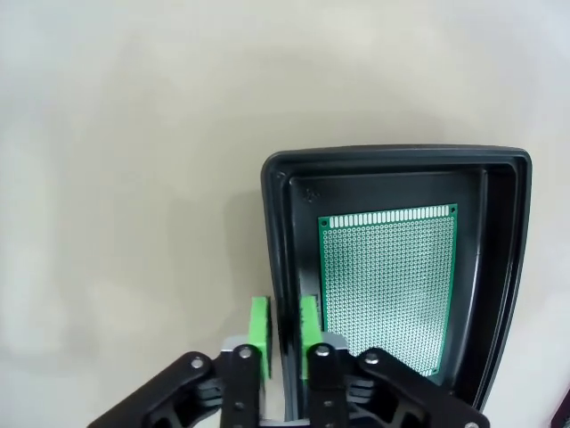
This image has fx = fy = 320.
| which farther the thin green dotted circuit board at (389, 287) or the shallow black plastic tray at (283, 267) | The thin green dotted circuit board |
| nearer of pixel (93, 358) and pixel (266, 155) | Pixel (266, 155) |
| pixel (60, 71) z-depth | 136 millimeters |
